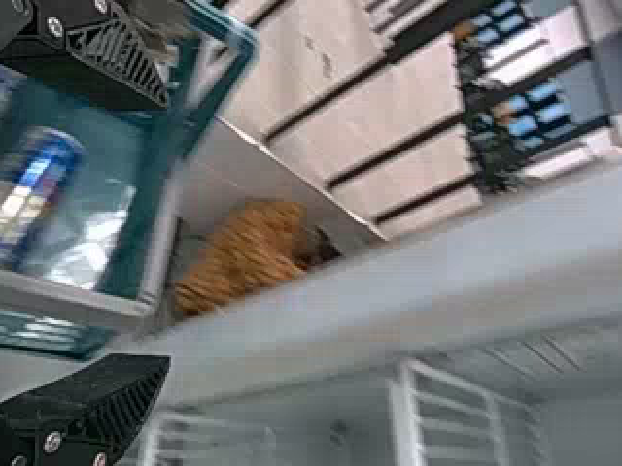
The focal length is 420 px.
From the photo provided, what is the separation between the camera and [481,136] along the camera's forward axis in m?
4.455

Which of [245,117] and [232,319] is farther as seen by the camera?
[245,117]

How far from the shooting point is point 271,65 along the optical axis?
1.411 meters

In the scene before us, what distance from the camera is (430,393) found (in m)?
0.301

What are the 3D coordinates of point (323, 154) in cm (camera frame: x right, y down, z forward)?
(4.5, -27.7, 148.3)

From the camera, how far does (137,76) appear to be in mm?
153

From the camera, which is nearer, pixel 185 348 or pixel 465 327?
pixel 465 327

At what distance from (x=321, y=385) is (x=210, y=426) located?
17.1 centimetres

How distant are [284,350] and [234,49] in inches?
7.80

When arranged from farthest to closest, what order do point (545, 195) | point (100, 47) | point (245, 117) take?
point (245, 117)
point (545, 195)
point (100, 47)

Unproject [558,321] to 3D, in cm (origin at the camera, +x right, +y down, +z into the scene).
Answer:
(14.9, 5.3, 24.8)

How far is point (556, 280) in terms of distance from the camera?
0.656 ft

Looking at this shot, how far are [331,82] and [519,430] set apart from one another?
156.2 centimetres

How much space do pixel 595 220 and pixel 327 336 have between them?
0.518 feet

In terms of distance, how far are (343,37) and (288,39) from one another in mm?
608

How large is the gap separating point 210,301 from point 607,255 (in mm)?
1045

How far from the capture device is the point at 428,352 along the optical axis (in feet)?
0.962

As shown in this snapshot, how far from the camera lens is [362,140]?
5.982ft

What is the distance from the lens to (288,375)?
34.5cm

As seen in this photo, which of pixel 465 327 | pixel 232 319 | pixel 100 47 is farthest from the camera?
pixel 232 319

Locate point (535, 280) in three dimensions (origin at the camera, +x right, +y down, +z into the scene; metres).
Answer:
(0.108, 0.023, 0.200)

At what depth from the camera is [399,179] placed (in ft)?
6.548

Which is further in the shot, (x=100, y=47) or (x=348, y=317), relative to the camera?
(x=348, y=317)
